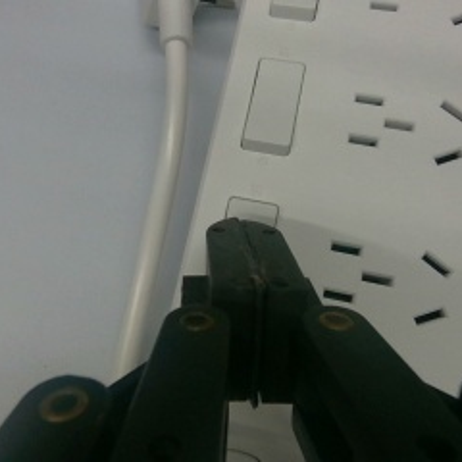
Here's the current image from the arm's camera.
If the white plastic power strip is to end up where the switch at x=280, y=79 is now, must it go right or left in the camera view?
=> left
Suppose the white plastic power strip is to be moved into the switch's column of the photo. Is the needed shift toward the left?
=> yes
